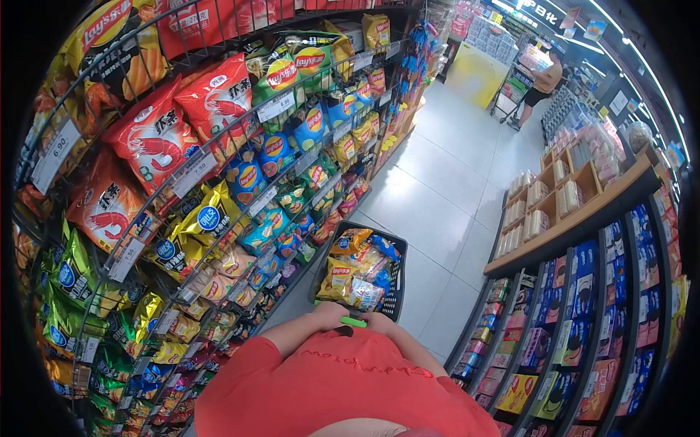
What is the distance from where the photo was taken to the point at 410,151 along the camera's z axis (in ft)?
6.792

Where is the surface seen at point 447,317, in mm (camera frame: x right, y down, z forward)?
(678, 699, 1444)

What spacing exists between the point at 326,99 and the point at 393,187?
1.285 m

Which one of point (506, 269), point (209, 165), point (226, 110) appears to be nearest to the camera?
point (226, 110)

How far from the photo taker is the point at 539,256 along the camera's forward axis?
106.8 centimetres

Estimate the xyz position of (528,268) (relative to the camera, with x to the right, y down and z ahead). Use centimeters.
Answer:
(118.2, 30.9, 116.9)

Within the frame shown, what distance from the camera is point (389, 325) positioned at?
1.909 feet

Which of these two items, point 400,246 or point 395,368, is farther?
point 400,246

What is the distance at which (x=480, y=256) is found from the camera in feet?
5.604

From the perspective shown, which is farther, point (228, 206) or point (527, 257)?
point (527, 257)

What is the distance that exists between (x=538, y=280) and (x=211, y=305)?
1.642 m

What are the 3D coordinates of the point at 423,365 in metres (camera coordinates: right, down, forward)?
(0.160, 0.335, 0.432)

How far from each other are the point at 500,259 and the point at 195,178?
184.6 cm

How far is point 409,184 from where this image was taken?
192.3 cm

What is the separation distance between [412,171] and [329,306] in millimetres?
1655

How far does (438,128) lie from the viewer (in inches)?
91.44

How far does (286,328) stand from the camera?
1.572 ft

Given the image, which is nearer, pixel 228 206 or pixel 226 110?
pixel 226 110

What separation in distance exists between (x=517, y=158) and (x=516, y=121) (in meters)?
0.884

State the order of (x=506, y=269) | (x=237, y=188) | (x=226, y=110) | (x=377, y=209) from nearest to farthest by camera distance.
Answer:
(x=226, y=110)
(x=237, y=188)
(x=506, y=269)
(x=377, y=209)

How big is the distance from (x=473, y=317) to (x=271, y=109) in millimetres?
1717

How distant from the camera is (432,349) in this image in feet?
4.370

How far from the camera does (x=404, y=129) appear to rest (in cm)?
198.6
